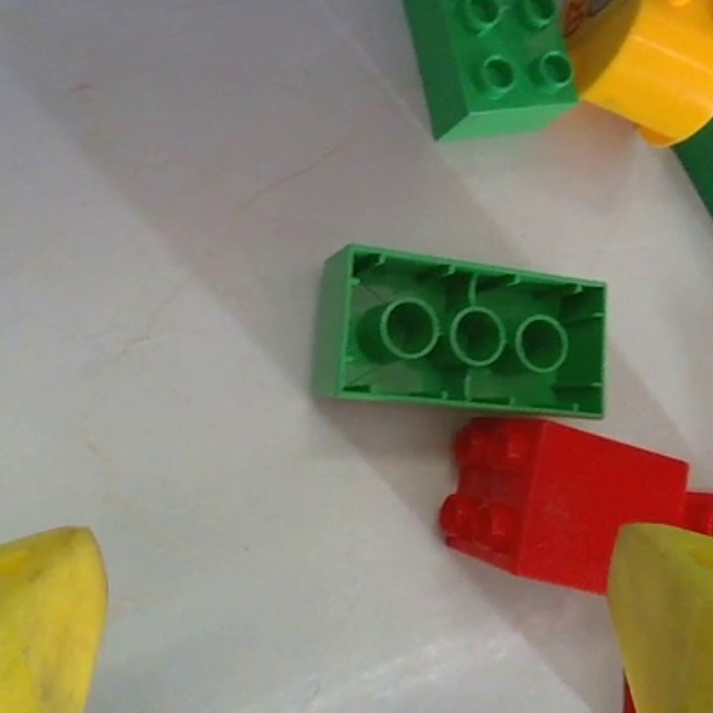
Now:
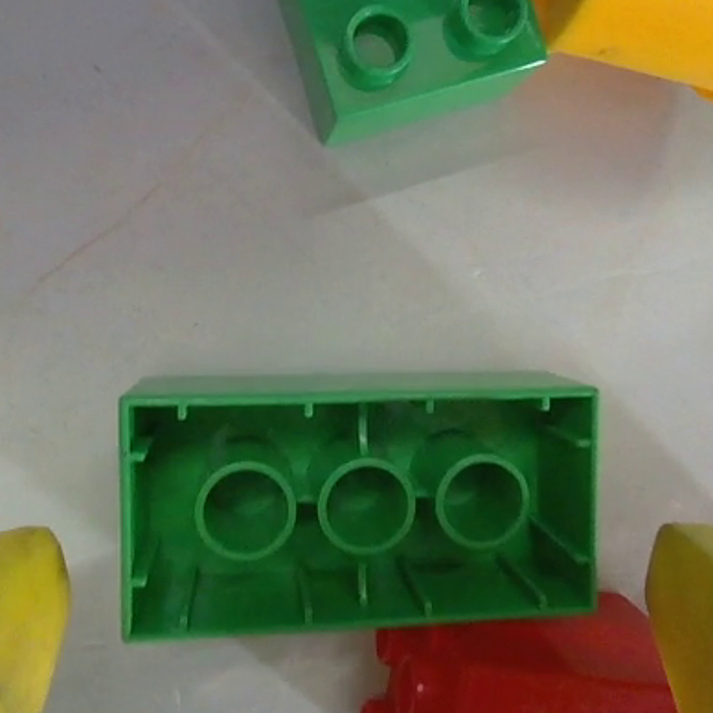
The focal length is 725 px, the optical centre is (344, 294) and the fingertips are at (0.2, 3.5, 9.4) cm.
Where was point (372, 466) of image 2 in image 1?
[481, 311]
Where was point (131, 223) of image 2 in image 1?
[318, 167]
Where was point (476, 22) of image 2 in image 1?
[549, 73]
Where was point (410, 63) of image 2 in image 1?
[513, 88]
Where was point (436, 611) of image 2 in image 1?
[515, 403]
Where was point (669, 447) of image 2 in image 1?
[629, 360]
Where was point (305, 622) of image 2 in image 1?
[442, 398]
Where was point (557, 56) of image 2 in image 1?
[583, 102]
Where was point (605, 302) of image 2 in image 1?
[593, 262]
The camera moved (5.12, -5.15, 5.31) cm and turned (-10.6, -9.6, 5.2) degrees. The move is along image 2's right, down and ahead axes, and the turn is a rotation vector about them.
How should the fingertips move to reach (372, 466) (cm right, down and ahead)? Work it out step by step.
In image 1: (481, 311)
Lens distortion: small
Corrected for the turn = (481, 311) rotated by (10.6, 9.6, -5.2) degrees = (610, 154)
Shift in y = 154 - 466 = -312 px
Pixels from centre = 154 - 294 = -140 px
Depth = (focal length * move down - pixels from centre * move ahead) / shift = (725 * (-5.15) - (-140) * 5.31) / (-312) = (-3733.75 - (-743.4)) / (-312) = -2990.35 / (-312) = 9.6 cm
Right of the camera = (x - centre x) * depth / focal length = (372 - 344) * 9.6 / 725 = 0.4 cm
Down from the camera = (y - centre y) * depth / focal length = (466 - 294) * 9.6 / 725 = 2.3 cm
Offset = (right, down, depth) - fingertips = (0.4, 2.3, 9.6) - (0.2, 3.5, 9.4) = (0.2, -1.2, 0.2) cm
Would the fingertips close on that exact spot? maybe
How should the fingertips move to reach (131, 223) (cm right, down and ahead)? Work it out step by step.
In image 1: (318, 167)
Lens distortion: small
Corrected for the turn = (318, 167) rotated by (10.6, 9.6, -5.2) degrees = (424, 18)
Shift in x = 424 - 131 = 293 px
Pixels from centre = 424 - 344 = 80 px
Depth = (focal length * move right - pixels from centre * move ahead) / shift = (725 * 5.12 - 80 * 5.31) / 293 = (3712 - 424.8) / 293 = 3287.2 / 293 = 11.2 cm
Right of the camera = (x - centre x) * depth / focal length = (131 - 344) * 11.2 / 725 = -3.3 cm
Down from the camera = (y - centre y) * depth / focal length = (223 - 294) * 11.2 / 725 = -1.1 cm
Offset = (right, down, depth) - fingertips = (-3.3, -1.1, 11.2) - (0.2, 3.5, 9.4) = (-3.5, -4.6, 1.8) cm
Would the fingertips close on that exact spot? no
